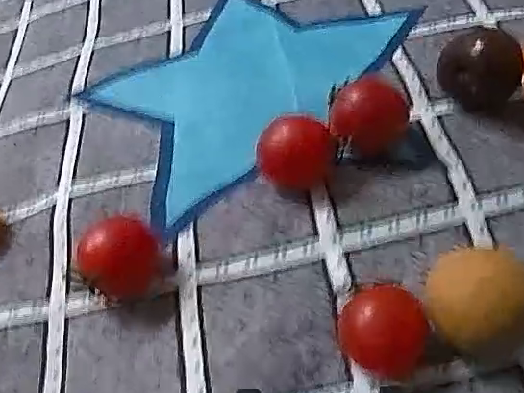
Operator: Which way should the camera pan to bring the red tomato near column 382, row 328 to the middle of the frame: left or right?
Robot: right
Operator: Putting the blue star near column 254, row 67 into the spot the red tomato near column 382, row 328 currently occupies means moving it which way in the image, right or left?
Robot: right
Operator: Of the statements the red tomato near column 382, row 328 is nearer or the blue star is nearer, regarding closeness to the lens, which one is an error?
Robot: the blue star is nearer
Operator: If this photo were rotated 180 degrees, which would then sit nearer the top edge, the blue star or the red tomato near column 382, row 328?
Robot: the red tomato
